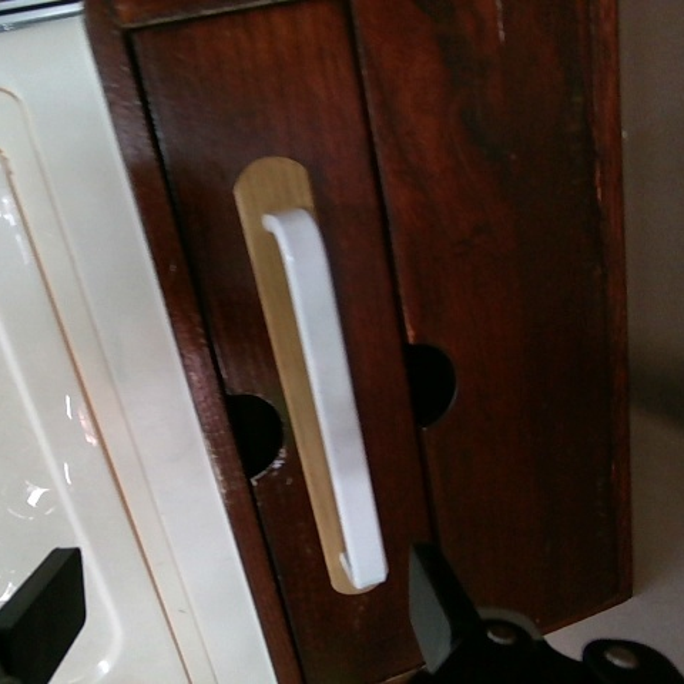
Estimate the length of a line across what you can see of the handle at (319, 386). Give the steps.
Physical size ≈ 18.1 cm
Opposite edges: (264, 158), (369, 590)
Size in the image = √((369 - 264)² + (590 - 158)²) = 445 px
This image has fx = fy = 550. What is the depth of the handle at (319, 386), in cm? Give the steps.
Distance = focal length · physical size / size in the image = 550 · 18.1 / 445 = 22.4 cm
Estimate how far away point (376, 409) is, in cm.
24.7
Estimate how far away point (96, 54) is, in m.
0.186
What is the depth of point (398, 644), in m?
0.289
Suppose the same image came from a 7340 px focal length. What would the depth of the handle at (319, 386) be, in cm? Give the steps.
Distance = focal length · physical size / size in the image = 7340 · 18.1 / 445 = 298.5 cm
